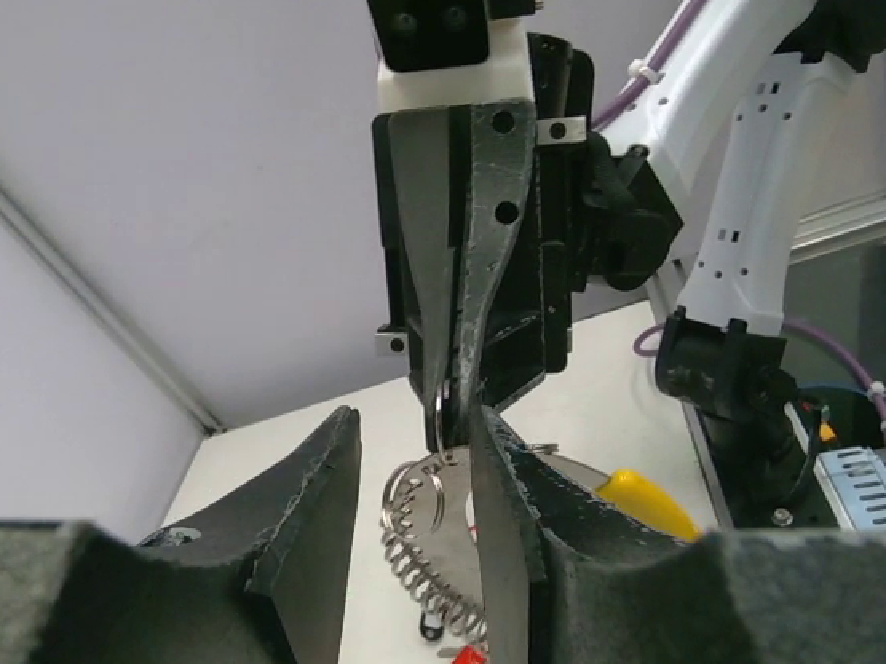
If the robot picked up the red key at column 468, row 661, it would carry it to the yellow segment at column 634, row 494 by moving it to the right in the frame.
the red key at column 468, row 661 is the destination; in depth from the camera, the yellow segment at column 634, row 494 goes farther
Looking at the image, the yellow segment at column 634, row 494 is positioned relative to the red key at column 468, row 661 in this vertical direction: up.
